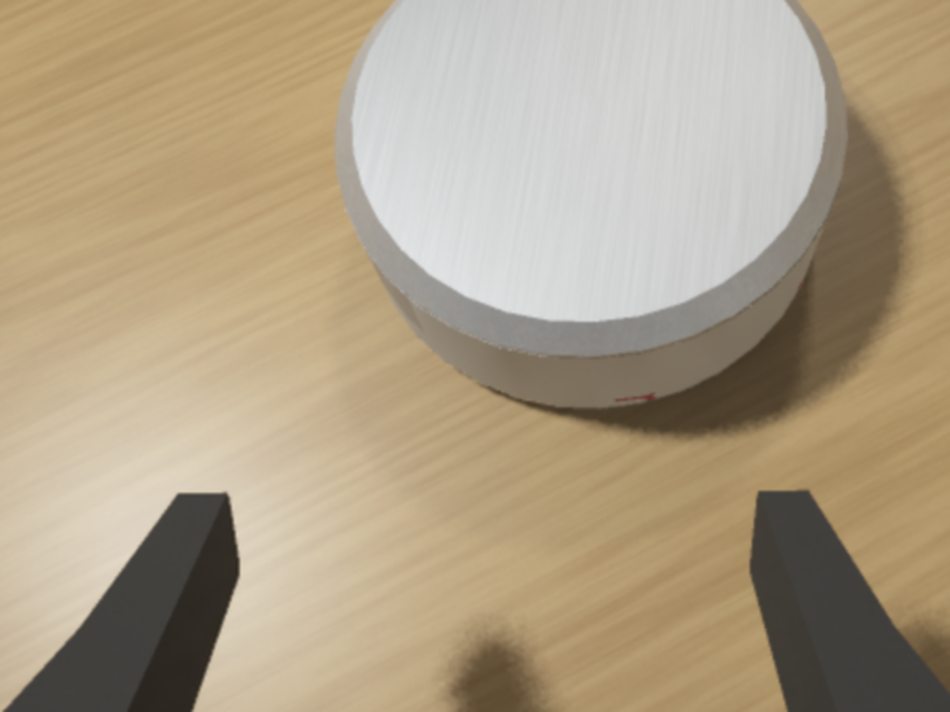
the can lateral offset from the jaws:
right 0.014 m
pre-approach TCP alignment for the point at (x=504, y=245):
right 0.000 m; up 0.018 m
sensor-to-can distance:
0.167 m
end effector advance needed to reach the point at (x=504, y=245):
0.046 m
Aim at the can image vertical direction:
up
